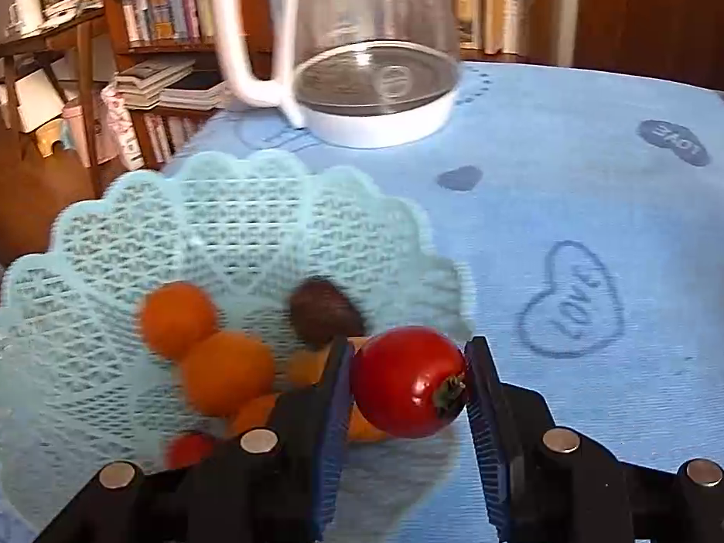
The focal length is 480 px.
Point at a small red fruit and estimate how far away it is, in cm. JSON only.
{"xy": [408, 377], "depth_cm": 10.4}
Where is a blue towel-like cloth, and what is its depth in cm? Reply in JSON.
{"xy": [691, 289], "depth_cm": 24.3}
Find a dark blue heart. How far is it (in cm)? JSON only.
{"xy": [679, 139], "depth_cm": 37.6}
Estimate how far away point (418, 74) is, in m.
0.343
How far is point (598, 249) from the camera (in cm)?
27.1
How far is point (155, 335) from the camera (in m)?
0.184
